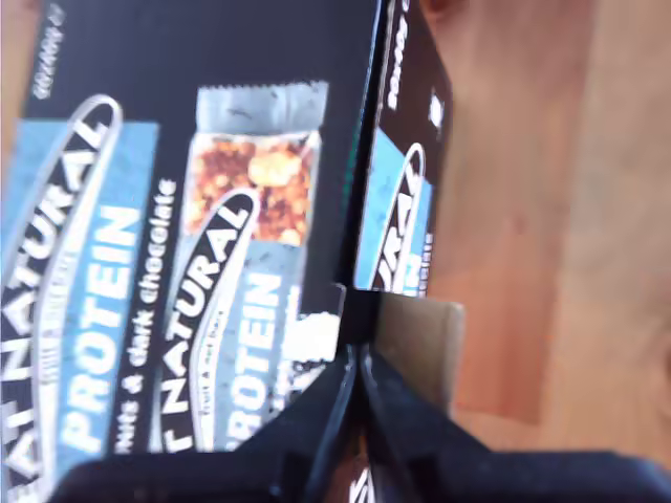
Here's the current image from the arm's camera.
Question: depth of the point at (413, 436)
Measure in centimeters. No need to be exact. Digits only.
Answer: 8

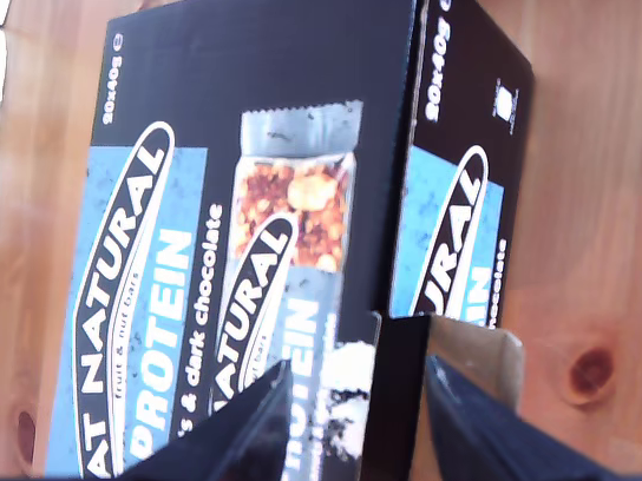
Question: depth of the point at (244, 354)
Measure in centimeters. No need to be exact. Digits only.
Answer: 15

